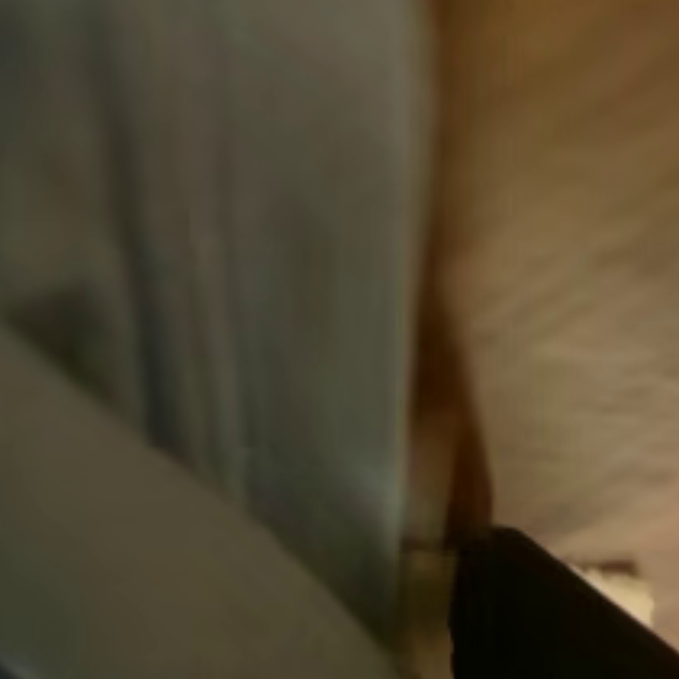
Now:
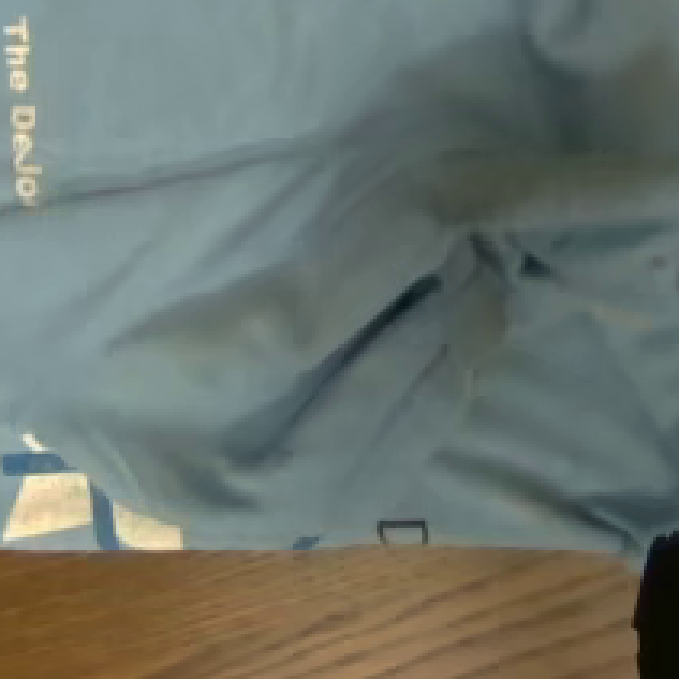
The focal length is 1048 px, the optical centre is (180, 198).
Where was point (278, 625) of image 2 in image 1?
out of view
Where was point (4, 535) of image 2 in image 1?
out of view
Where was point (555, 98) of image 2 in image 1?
out of view
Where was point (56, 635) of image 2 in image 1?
out of view
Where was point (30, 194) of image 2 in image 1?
out of view
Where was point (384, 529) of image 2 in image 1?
out of view
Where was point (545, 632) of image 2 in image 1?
out of view
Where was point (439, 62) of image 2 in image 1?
out of view
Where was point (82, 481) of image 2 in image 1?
out of view
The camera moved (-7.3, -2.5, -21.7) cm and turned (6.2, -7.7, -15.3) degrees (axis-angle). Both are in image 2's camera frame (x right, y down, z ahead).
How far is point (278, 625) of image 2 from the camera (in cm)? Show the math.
In image 1: out of view, so can't triangulate
Estimated depth ≈ 33.3 cm
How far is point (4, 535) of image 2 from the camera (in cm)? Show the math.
In image 1: out of view, so can't triangulate
Estimated depth ≈ 34.6 cm
